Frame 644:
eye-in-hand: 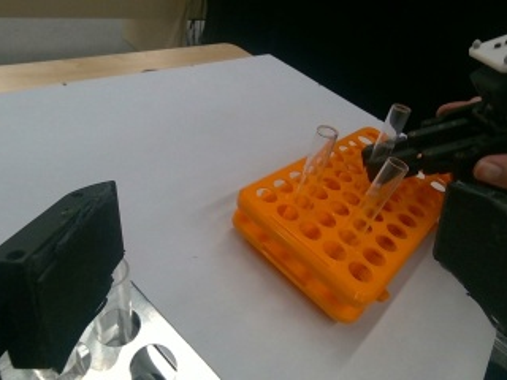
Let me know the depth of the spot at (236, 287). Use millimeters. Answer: Approximately 263 mm.
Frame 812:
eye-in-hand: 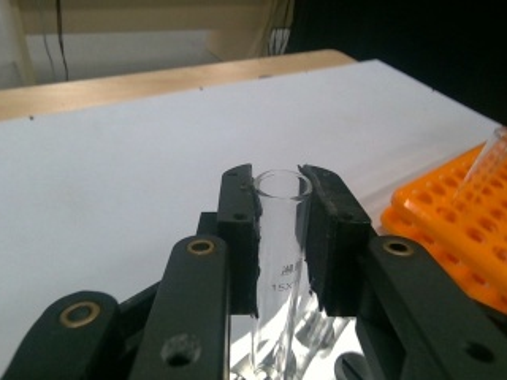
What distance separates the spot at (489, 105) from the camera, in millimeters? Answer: Close to 1043 mm.
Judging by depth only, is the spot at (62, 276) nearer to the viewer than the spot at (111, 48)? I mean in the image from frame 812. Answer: Yes
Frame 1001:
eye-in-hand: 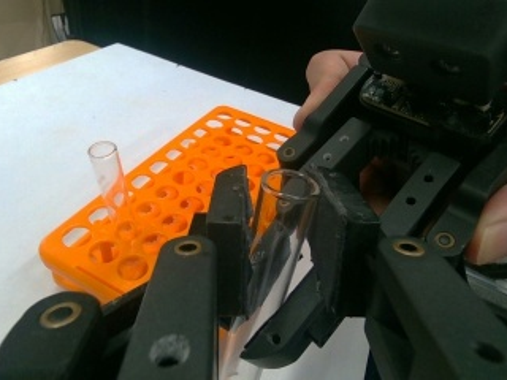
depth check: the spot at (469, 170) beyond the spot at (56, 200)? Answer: No
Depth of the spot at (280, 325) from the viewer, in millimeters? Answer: Depth: 101 mm.
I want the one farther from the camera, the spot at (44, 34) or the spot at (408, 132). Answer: My answer is the spot at (44, 34).
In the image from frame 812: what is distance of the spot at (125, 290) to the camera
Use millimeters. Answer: It's roughly 222 mm from the lens.
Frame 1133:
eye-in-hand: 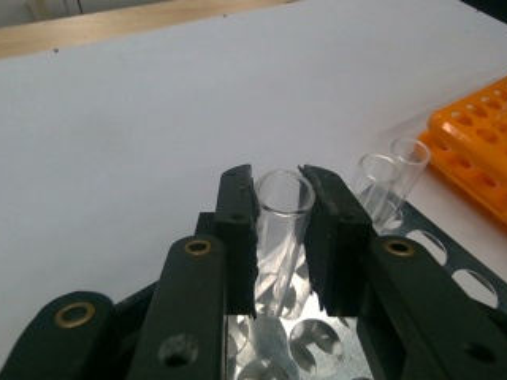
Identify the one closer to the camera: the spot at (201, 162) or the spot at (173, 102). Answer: The spot at (201, 162) sits closer.
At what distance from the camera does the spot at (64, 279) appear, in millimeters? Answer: Roughly 194 mm from the viewpoint.
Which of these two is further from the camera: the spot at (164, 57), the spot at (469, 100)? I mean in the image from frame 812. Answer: The spot at (164, 57) is the more distant one.
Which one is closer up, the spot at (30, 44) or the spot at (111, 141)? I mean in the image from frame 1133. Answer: The spot at (111, 141), by the look of it.
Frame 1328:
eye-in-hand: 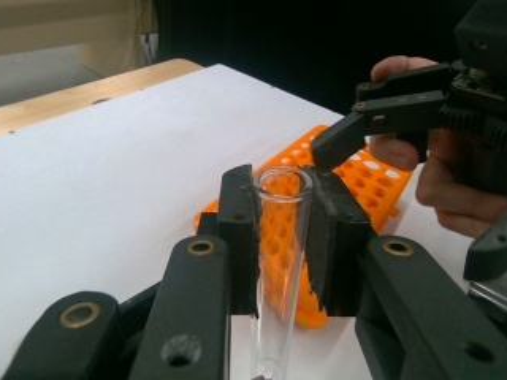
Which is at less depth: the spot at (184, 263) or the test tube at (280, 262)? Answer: The spot at (184, 263) is closer.
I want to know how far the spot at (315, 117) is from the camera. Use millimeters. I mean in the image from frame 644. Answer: The camera is 513 mm from the spot at (315, 117).
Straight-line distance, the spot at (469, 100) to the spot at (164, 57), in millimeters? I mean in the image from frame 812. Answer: Straight line: 1656 mm.
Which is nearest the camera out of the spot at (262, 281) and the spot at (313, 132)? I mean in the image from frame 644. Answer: The spot at (262, 281), by the look of it.
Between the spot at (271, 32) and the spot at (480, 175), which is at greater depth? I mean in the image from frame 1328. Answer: the spot at (271, 32)
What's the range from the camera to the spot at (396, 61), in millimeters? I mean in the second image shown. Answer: Depth: 1288 mm.
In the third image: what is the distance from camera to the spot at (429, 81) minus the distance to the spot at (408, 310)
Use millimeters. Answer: That's about 60 mm.
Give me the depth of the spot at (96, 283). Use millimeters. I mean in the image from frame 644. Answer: Estimated at 78 mm.
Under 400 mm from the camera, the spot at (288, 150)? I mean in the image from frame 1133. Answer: Yes
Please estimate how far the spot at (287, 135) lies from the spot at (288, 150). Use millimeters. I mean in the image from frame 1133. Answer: Roughly 20 mm in a straight line.
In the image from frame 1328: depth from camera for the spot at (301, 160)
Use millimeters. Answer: 363 mm.
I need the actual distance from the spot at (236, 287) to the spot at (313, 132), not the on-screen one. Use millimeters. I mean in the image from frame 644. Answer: Roughly 283 mm.
